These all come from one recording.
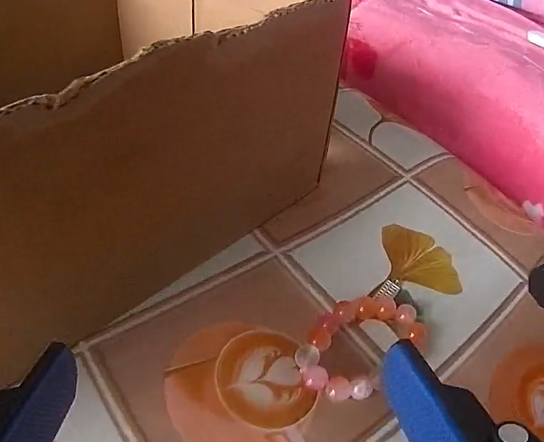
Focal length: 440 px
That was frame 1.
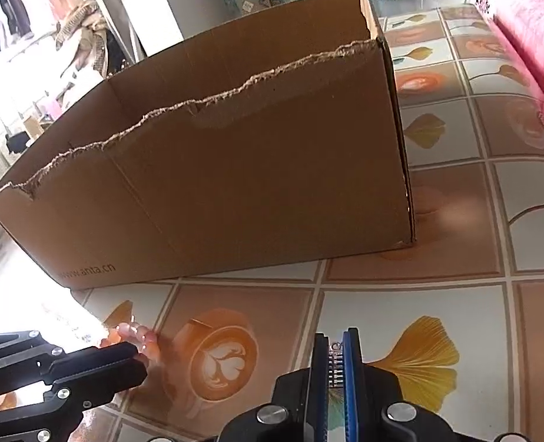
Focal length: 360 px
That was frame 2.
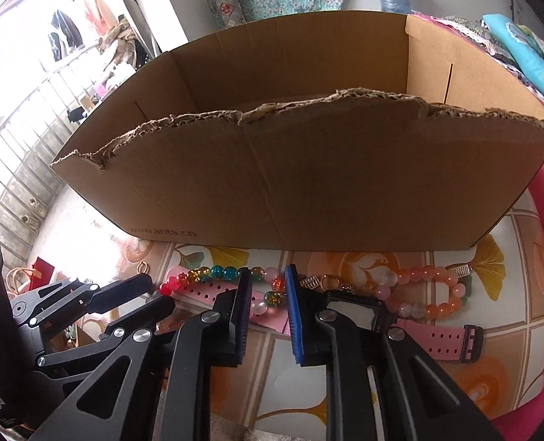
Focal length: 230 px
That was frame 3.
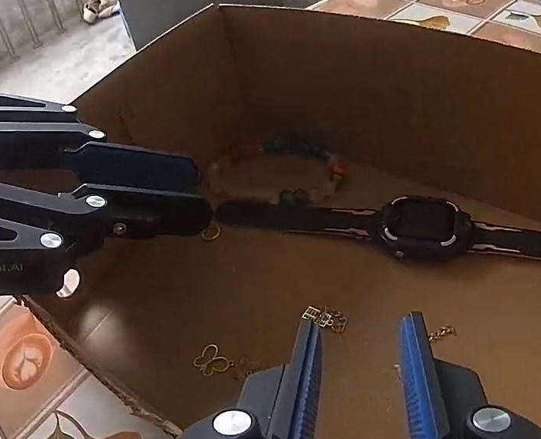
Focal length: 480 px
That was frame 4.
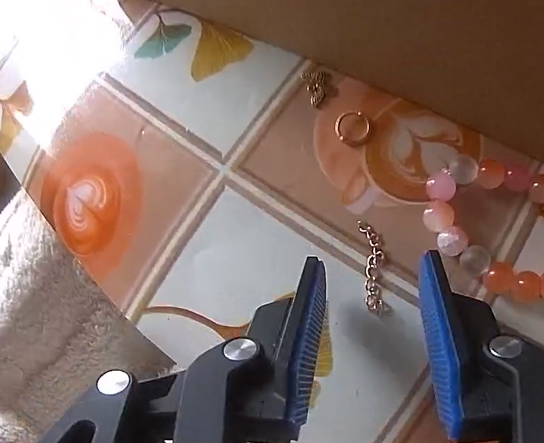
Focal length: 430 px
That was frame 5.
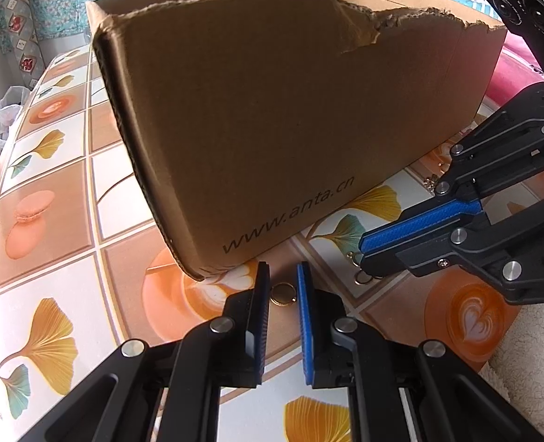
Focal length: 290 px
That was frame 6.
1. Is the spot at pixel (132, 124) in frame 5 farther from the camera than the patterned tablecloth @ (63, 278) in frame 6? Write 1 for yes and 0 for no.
1
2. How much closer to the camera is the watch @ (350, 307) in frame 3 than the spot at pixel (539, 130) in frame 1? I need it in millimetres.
169mm
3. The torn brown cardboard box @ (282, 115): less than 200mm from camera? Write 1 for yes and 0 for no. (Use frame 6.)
1
